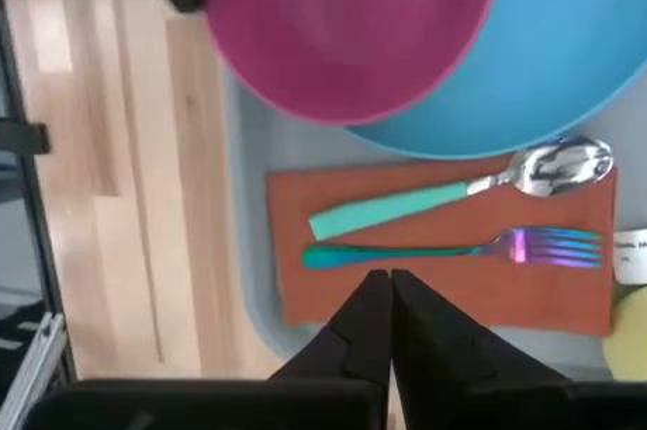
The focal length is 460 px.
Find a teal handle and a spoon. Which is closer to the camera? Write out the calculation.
Teal handle: at (353, 217), depth ≈ 32.2 cm
Spoon: at (566, 163), depth ≈ 27.4 cm
Comparison: 27.4 < 32.2
Closer to the camera: spoon
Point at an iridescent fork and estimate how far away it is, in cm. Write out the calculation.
Position in the image: (535, 245)
Edges: (307, 248), (599, 247)
Apparent size = √((599 − 307)² + (248 − 247)²) = 292 px
Physical size ≈ 19.6 cm
Depth = focal length × physical size ÷ apparent size = 460 × 19.6 ÷ 292 = 30.9 cm
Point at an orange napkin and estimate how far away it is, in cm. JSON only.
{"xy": [507, 294], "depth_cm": 31.7}
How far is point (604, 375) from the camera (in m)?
0.320
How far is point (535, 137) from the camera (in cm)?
26.2
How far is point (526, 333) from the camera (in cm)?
32.9
